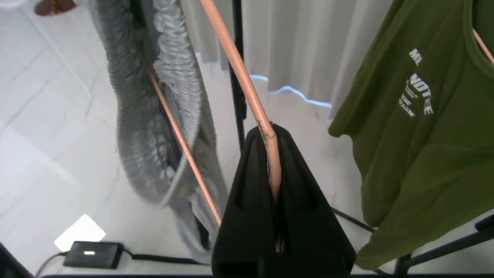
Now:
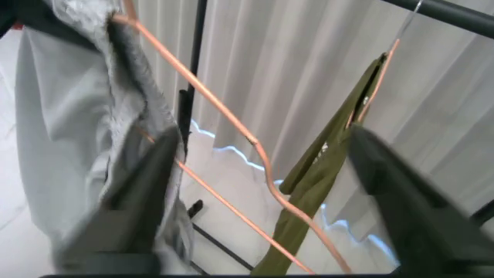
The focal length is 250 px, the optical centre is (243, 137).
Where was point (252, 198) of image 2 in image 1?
[319, 138]
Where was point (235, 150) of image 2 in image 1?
[291, 90]
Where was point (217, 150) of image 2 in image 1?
[272, 93]
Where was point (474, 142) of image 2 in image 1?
out of view
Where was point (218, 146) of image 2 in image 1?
[272, 89]
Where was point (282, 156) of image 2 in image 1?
[347, 87]
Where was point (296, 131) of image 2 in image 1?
[360, 56]
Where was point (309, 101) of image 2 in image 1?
[376, 15]
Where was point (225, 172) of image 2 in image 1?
[285, 115]
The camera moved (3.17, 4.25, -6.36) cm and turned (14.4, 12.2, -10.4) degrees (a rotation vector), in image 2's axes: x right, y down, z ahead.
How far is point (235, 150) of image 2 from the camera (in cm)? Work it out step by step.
Match in image 1: (291, 90)
Lens distortion: small
Without the rotation = (291, 90) rotated by (-14.4, -12.2, 10.4) degrees = (239, 158)
Shift in y = 158 - 150 = 8 px, too small to triangulate
Depth by eye: about 170.4 cm
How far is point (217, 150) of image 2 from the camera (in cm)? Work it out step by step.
Match in image 1: (272, 93)
Lens distortion: small
Without the rotation = (272, 93) rotated by (-14.4, -12.2, 10.4) degrees = (220, 157)
Shift in y = 157 - 150 = 7 px, too small to triangulate
Depth by eye: about 167.3 cm
